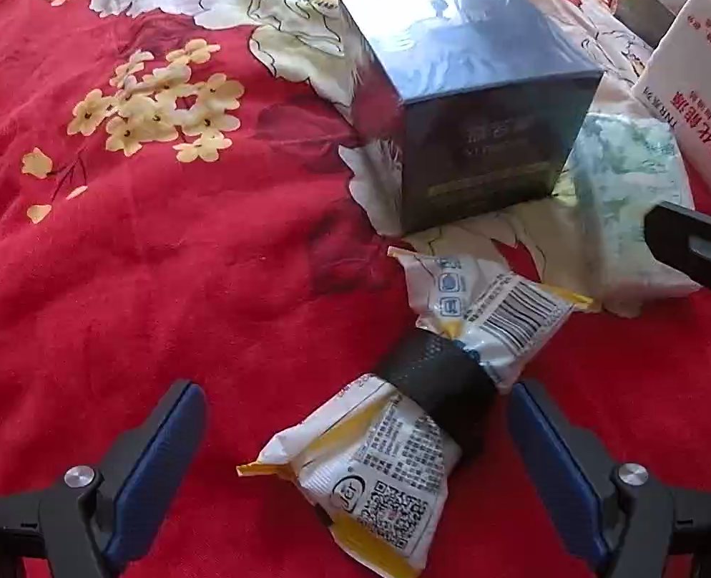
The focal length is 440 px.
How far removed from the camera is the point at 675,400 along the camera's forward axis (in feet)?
0.437

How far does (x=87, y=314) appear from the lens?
0.135m

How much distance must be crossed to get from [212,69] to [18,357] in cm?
16.1

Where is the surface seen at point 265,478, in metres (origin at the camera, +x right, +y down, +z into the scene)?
(-0.028, 0.059, 0.125)

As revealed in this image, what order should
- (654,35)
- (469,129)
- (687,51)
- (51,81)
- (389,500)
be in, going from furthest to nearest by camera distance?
1. (654,35)
2. (51,81)
3. (687,51)
4. (469,129)
5. (389,500)

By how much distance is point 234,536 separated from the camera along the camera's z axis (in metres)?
0.116

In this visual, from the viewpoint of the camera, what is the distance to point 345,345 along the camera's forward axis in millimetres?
145

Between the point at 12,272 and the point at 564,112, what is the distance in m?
0.214

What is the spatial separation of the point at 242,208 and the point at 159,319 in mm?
52

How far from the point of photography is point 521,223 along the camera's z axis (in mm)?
167

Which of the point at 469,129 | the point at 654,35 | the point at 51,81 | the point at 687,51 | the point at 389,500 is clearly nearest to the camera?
the point at 389,500

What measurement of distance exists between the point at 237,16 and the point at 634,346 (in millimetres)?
267

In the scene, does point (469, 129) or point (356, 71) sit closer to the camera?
point (469, 129)

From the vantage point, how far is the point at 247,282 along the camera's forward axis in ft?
0.486

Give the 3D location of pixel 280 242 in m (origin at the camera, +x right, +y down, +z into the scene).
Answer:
(-0.027, -0.017, 0.157)

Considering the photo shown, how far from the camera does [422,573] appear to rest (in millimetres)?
113

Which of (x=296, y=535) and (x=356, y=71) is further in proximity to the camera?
(x=356, y=71)

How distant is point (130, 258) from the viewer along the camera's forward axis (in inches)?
5.74

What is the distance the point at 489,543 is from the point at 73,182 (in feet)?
0.708

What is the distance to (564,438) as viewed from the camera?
84 millimetres

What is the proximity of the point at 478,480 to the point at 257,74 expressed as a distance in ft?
0.652

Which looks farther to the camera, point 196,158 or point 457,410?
point 196,158

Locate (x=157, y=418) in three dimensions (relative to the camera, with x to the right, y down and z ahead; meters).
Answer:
(-0.046, 0.030, 0.092)
